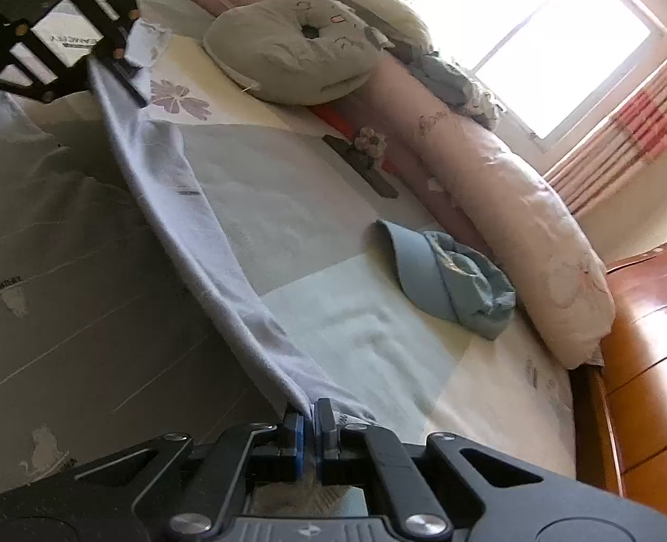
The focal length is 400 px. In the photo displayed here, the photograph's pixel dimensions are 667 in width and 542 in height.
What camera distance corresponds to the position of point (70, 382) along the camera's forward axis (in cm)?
16.1

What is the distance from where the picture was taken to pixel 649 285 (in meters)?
0.938

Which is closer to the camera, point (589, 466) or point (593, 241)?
point (589, 466)

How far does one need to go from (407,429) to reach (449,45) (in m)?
2.633

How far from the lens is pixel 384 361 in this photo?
353 mm

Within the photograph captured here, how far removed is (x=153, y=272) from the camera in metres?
0.243

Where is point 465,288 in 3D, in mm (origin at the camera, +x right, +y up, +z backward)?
(174, -20, -507)

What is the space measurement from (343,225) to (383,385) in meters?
0.223

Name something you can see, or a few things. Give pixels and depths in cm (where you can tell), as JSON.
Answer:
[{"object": "garment", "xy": [195, 216]}, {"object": "grey pillow", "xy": [291, 52], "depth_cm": 63.8}, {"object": "rolled pink quilt", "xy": [509, 216], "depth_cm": 71.5}, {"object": "blue cap", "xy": [451, 276], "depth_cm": 50.6}]

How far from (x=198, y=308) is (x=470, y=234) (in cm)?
64.0

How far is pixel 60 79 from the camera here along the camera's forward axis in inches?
6.91

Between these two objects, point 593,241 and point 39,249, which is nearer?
point 39,249

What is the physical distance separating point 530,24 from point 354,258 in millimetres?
2540

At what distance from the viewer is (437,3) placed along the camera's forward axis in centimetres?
219.6

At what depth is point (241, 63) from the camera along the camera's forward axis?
62.1 cm

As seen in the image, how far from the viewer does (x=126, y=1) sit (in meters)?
0.179

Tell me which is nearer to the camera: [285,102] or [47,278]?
[47,278]

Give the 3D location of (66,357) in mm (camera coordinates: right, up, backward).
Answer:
(-137, -41, -169)
